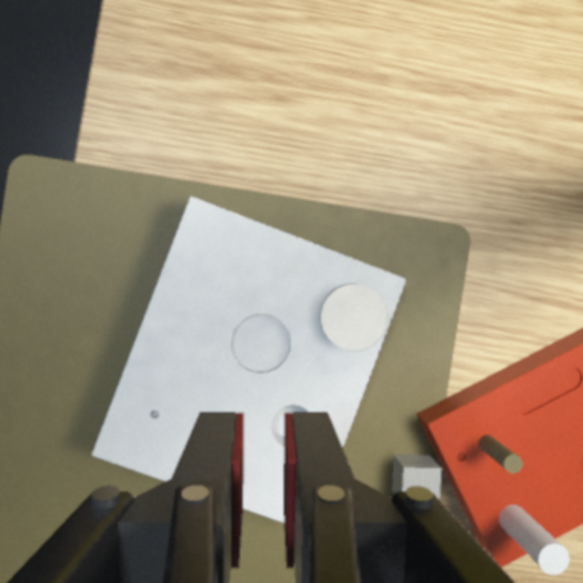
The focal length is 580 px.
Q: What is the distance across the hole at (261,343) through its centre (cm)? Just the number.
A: 4.2
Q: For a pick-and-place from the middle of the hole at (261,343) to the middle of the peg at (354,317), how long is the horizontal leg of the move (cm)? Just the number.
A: 6.7
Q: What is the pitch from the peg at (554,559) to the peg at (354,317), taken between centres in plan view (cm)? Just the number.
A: 20.5
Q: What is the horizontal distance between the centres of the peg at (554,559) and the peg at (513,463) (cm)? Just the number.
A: 6.2
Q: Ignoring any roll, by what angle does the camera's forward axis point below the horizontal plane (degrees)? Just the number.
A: 84
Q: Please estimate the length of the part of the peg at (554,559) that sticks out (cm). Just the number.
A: 5.9
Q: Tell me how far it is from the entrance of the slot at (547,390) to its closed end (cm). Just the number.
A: 0.3
